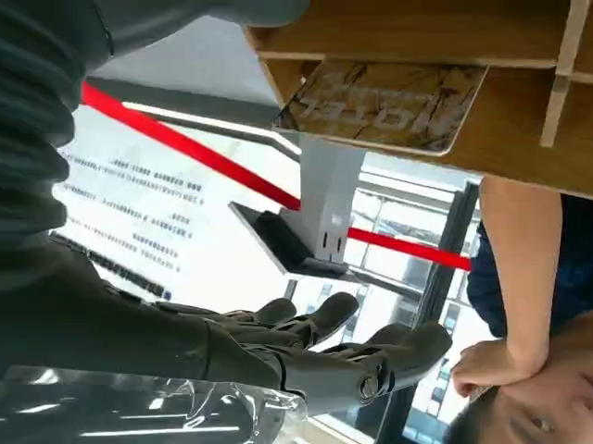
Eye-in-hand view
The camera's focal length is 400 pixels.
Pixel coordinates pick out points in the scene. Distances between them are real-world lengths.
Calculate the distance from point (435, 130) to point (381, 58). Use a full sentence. The distance of point (435, 130) from point (381, 58) is about 3.7 centimeters.
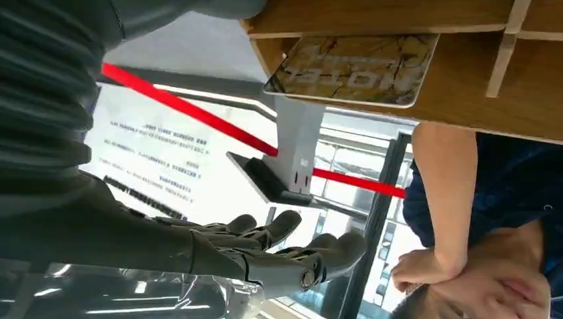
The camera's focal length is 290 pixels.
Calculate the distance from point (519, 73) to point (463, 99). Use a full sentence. The distance of point (519, 73) from point (463, 99) is about 2.1 centimeters.
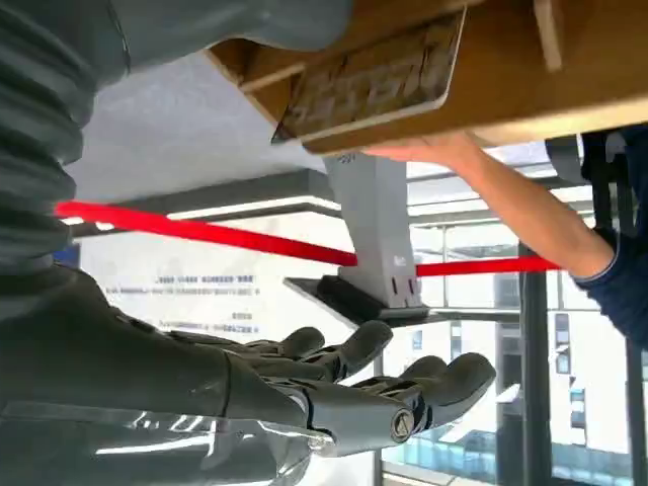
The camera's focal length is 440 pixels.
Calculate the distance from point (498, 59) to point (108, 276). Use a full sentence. The distance of point (498, 59) from point (108, 276) is about 449.6 centimeters.
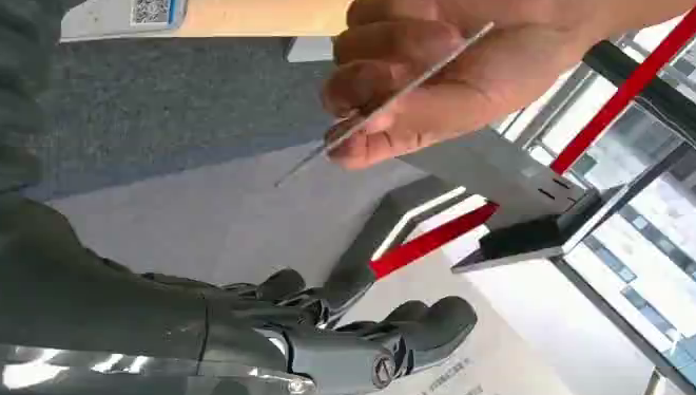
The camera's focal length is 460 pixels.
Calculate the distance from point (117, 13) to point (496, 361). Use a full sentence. The distance of point (117, 13) from point (496, 361) is about 298.7 centimeters.
